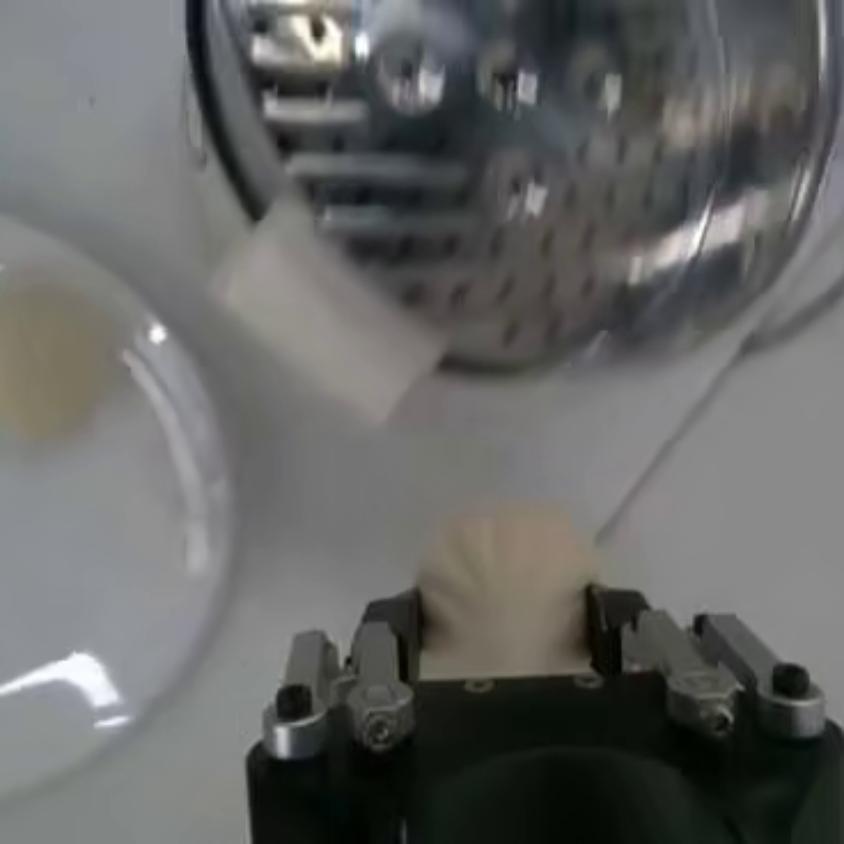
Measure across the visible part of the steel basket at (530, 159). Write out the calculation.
Real span ≈ 28.0 cm
Edges: (235, 186), (817, 186)
Span in pixels = 817 - 235 = 582 px
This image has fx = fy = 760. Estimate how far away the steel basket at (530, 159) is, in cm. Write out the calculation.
Distance = focal length × real span / span in pixels = 760 × 28.0 / 582 = 36.6 cm
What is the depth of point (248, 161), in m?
0.32
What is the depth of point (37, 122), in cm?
41.4
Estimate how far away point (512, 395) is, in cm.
55.9
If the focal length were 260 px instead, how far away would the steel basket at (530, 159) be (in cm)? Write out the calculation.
Distance = focal length × real span / span in pixels = 260 × 28.0 / 582 = 12.5 cm
